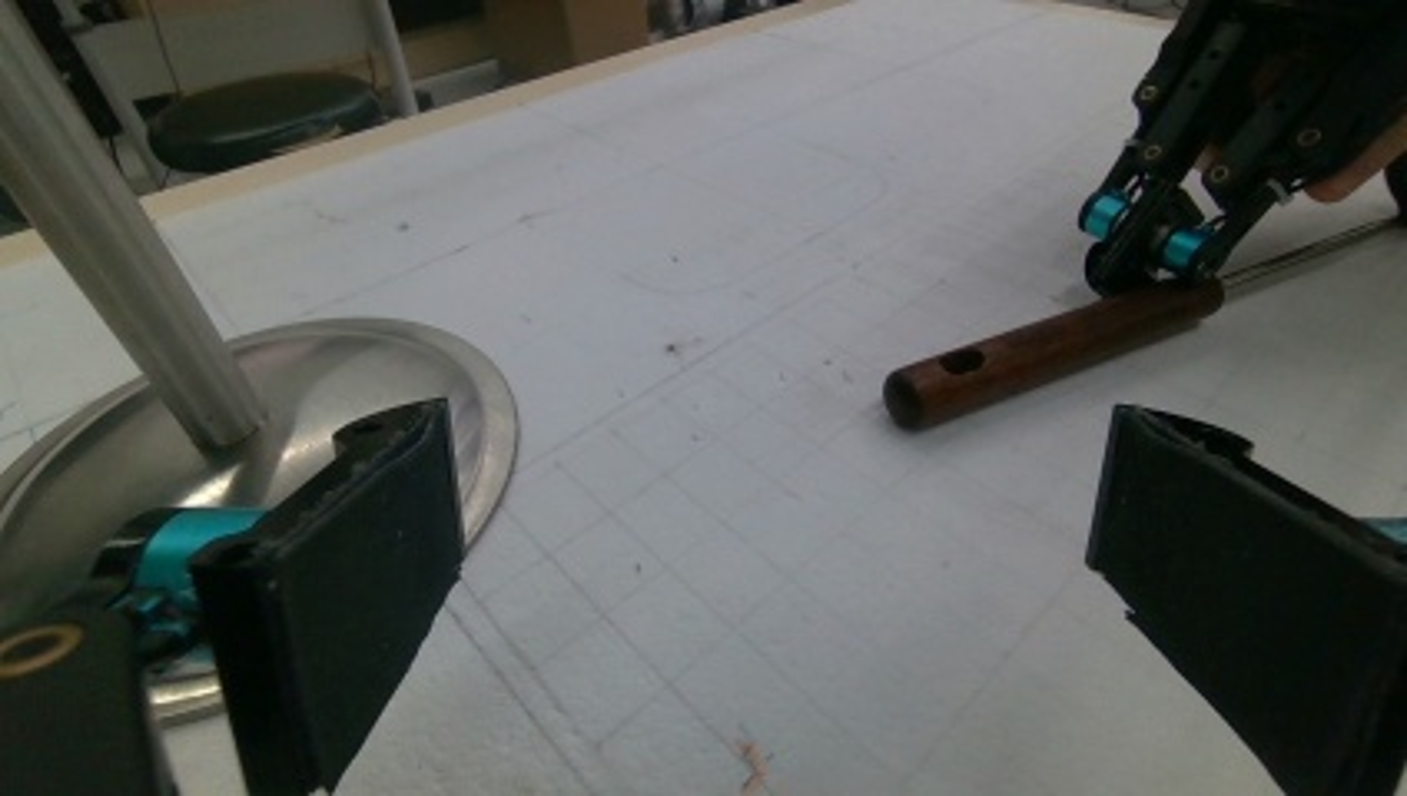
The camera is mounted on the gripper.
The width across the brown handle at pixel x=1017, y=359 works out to 1.8 cm.
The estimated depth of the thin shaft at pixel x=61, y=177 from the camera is 14.5 cm.
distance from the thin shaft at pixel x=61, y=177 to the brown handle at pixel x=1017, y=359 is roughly 23.9 cm
